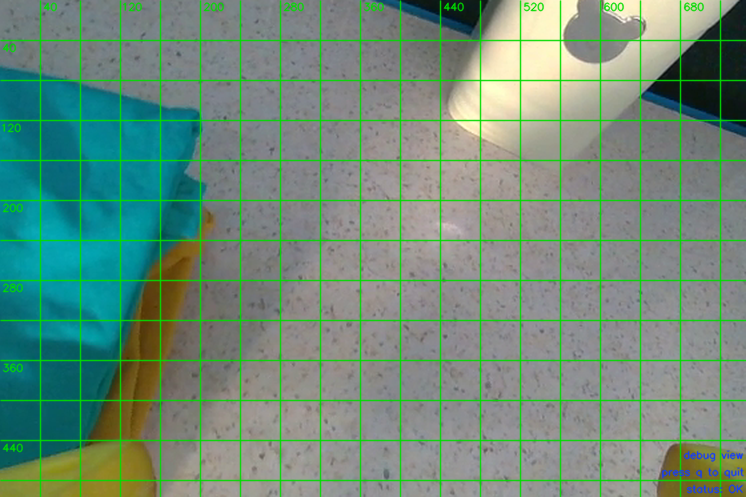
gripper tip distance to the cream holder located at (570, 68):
0.339 m
